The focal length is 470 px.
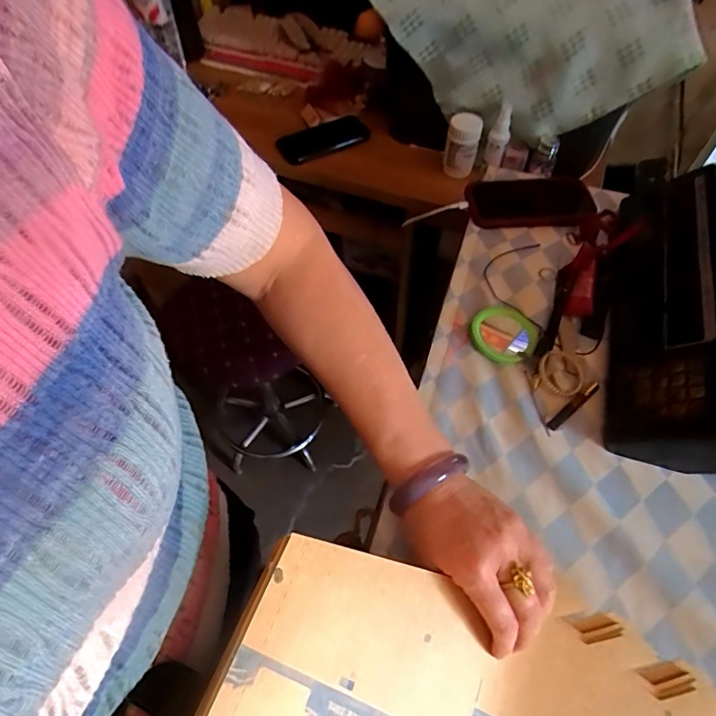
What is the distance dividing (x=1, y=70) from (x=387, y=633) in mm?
331

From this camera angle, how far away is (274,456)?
127.6 centimetres

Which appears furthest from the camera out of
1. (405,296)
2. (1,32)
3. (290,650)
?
(405,296)

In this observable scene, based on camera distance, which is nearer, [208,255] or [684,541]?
[208,255]

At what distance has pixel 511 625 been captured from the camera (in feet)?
0.99

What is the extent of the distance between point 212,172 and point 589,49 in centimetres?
70.5

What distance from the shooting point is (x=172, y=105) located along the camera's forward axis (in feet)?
0.75

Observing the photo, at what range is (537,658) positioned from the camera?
330 mm

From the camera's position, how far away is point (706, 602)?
1.181ft

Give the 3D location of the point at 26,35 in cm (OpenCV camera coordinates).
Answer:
(-11.0, -10.6, 15.6)

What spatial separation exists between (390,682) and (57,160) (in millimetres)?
321

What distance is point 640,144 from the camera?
40.94 inches

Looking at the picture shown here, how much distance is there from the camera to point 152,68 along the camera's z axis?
221mm

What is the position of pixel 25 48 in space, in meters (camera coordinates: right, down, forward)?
(-0.110, -0.102, 0.156)

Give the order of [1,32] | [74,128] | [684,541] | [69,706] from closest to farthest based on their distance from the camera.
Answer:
[1,32], [74,128], [69,706], [684,541]

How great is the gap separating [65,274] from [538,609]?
32.4cm

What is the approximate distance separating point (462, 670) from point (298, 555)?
139 mm

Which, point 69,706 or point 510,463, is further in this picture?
point 510,463

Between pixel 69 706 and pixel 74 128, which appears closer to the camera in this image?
pixel 74 128

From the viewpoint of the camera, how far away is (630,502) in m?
0.40

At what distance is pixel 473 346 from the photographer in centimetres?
48.9

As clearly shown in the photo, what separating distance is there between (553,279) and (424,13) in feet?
1.67

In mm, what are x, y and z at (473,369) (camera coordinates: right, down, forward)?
(115, 11, 471)
